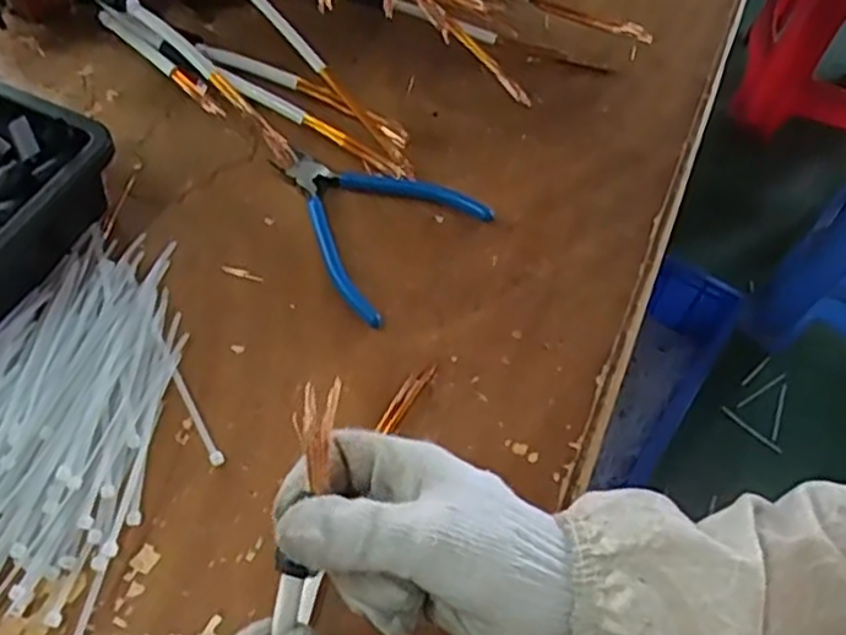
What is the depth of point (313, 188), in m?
0.525
